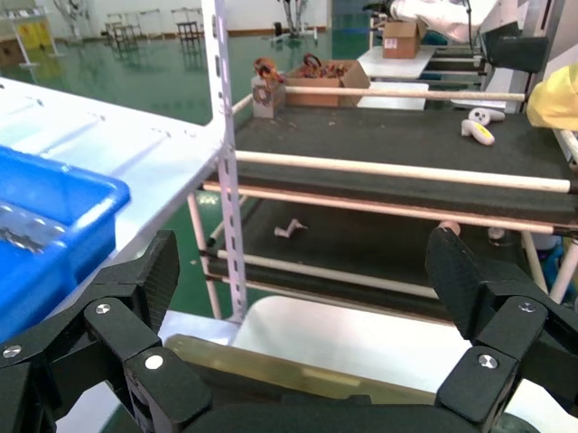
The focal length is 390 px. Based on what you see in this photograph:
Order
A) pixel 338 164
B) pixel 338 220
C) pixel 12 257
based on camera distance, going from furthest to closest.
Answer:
pixel 338 220
pixel 338 164
pixel 12 257

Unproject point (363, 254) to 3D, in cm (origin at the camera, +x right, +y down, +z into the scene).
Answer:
(23.3, 12.1, 124.3)

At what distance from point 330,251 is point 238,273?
63.3 cm

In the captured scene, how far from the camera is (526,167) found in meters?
1.035

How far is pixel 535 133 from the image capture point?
124.3 cm

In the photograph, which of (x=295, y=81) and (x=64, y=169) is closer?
(x=64, y=169)

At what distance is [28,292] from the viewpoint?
246mm

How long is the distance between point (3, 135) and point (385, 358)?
641 millimetres

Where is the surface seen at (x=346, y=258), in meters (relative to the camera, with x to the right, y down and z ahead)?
(0.178, 0.131, 1.229)

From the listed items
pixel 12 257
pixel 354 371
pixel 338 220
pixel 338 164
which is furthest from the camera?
pixel 338 220

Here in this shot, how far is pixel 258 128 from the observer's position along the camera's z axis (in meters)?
1.378

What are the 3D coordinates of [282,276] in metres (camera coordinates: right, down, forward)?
(-0.022, 0.189, 1.238)

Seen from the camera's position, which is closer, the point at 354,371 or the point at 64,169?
the point at 64,169

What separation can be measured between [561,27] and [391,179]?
1.173 m

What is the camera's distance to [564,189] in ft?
2.920

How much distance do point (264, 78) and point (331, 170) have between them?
0.624m

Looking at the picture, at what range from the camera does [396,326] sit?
0.644 m

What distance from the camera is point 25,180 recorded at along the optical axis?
36.0 cm

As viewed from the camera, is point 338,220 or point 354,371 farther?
point 338,220

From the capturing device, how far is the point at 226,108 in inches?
20.97

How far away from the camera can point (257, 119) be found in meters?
1.450

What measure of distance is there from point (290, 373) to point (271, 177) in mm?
627

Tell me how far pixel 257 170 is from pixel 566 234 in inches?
30.35
